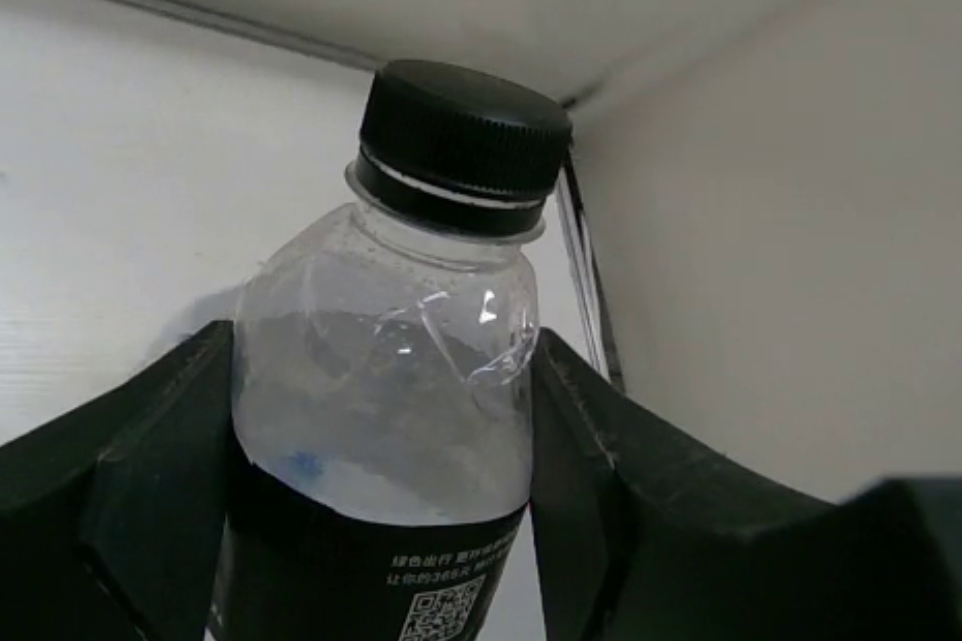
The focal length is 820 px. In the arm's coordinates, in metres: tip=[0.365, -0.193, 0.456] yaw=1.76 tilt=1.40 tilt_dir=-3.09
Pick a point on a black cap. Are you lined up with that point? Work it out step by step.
Black cap: at (464, 149)
Where the gripper would land if lowered vertically: (381, 343)
Error right in the picture ≈ -0.018 m (as if seen from straight overhead; perspective puts the point's pixel right of the landing spot)
Error up in the picture ≈ 0.013 m
Picture right, in the arm's axes = (cos(yaw), sin(yaw)) = (cos(1.76), sin(1.76)) = (-0.188, 0.982)
Picture up, in the arm's axes = (-sin(yaw), cos(yaw)) = (-0.982, -0.188)
Move = error right · picture right + error up · picture up = -0.018 · (-0.188, 0.982) + 0.013 · (-0.982, -0.188) = (-0.009, -0.020) m
Target = tip + move = (0.365, -0.193) + (-0.009, -0.020) = (0.356, -0.213) m
Distance to move = √((-0.009)² + (-0.020)²) = 0.022 m
Lined up (within 0.02 m)? 0.022 ≥ 0.02, so no
